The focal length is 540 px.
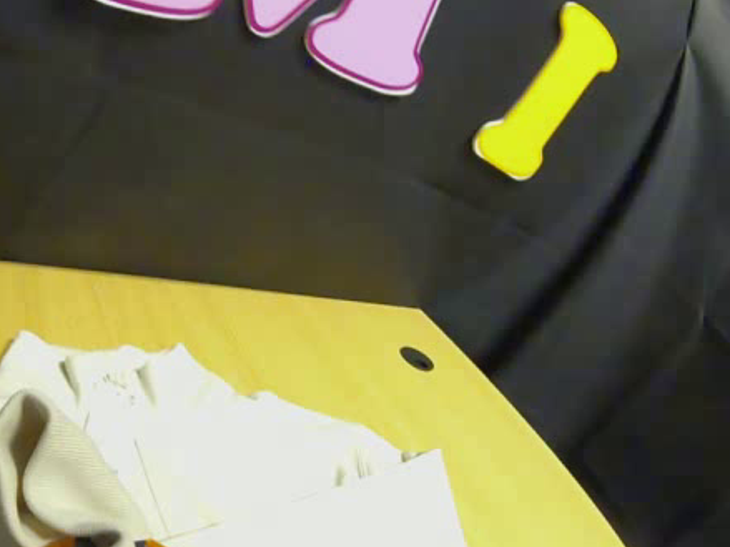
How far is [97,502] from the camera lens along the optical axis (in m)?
0.126

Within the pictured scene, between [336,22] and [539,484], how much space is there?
56.6 centimetres

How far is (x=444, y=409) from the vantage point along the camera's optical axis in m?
0.600

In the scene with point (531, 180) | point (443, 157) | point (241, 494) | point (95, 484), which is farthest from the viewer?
point (531, 180)

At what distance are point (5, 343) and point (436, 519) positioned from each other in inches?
15.40

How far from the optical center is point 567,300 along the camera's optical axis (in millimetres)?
945

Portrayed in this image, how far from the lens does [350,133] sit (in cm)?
52.8

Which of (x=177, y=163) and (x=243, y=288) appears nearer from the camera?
(x=177, y=163)

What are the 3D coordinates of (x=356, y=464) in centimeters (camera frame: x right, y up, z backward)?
(0.3, -17.0, -41.0)

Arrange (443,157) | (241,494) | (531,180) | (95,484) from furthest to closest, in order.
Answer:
(531,180)
(443,157)
(241,494)
(95,484)

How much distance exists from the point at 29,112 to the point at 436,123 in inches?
16.27

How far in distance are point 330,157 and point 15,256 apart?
0.341 metres

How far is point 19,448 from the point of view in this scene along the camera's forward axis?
0.127 meters

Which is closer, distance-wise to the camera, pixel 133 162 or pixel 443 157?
pixel 133 162

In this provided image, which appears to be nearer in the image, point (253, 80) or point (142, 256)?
point (253, 80)

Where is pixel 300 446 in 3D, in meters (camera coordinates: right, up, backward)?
(-0.045, -0.156, -0.409)

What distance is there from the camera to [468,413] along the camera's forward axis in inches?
24.36

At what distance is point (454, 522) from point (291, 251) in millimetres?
373

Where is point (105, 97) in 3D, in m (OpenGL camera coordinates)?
(-0.193, 0.167, -0.371)

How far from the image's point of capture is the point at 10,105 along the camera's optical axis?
13.00 inches

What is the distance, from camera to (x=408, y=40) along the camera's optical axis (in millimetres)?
481

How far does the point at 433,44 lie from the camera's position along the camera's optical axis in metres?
0.500

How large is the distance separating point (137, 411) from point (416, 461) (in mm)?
242
